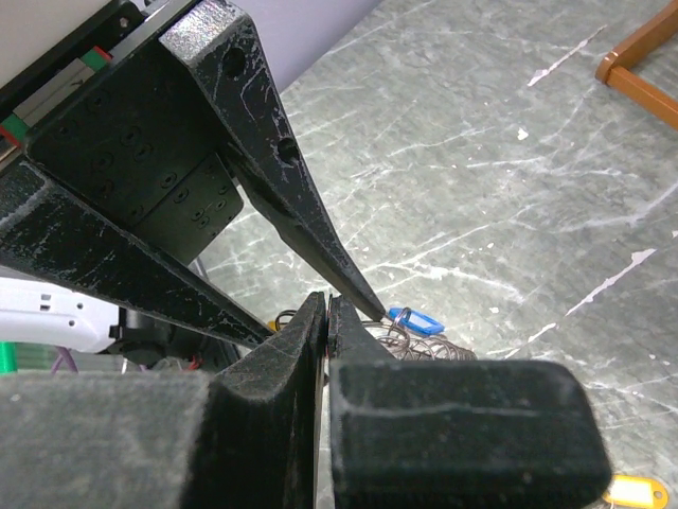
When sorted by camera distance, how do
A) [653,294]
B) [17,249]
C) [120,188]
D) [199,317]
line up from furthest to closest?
[653,294] → [199,317] → [120,188] → [17,249]

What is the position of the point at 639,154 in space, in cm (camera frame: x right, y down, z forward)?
(29.5, -9.8, 41.6)

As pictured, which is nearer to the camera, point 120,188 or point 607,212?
point 120,188

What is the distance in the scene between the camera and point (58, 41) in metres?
0.093

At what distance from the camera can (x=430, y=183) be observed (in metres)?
0.502

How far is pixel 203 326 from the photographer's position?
144mm

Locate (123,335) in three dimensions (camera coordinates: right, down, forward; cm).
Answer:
(-23.1, 8.7, 42.8)

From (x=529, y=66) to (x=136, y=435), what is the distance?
0.571m

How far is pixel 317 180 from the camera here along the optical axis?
1.885ft

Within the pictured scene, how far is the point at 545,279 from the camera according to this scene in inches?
16.42

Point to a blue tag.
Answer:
(415, 319)

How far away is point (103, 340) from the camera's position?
1.357ft

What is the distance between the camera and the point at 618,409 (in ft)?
1.183

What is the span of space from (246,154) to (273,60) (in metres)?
0.605

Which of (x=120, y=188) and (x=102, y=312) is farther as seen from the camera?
(x=102, y=312)

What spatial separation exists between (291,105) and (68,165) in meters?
0.578

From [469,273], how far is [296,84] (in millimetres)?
407

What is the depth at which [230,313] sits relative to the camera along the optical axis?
0.481ft
